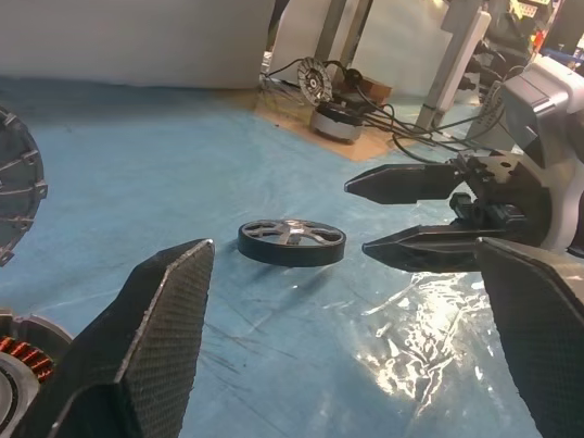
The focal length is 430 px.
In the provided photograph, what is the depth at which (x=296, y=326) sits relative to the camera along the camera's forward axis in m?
0.27

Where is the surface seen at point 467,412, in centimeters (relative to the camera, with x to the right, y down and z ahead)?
(10.5, 11.6, 25.3)

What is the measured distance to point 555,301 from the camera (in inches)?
2.83

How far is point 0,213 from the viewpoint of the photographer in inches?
6.78

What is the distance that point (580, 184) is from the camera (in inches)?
8.47

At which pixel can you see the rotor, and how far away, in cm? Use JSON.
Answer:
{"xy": [292, 241], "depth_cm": 30.1}

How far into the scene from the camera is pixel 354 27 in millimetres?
1043

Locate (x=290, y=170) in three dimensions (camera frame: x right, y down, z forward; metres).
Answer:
(-0.002, -0.062, 0.541)

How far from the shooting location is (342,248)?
316 millimetres

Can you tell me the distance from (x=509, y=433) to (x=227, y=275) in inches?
7.94

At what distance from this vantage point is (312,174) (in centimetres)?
55.2

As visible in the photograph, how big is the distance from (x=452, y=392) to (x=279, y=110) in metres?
0.66

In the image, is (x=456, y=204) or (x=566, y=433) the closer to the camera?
(x=566, y=433)

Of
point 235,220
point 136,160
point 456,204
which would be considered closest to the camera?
point 456,204

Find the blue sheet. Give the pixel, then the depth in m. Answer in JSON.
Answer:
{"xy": [168, 178], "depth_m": 0.422}

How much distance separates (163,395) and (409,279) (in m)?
0.32

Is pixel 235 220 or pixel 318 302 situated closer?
pixel 318 302

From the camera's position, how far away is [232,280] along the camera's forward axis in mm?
301

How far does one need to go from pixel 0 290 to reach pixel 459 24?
92.0 cm
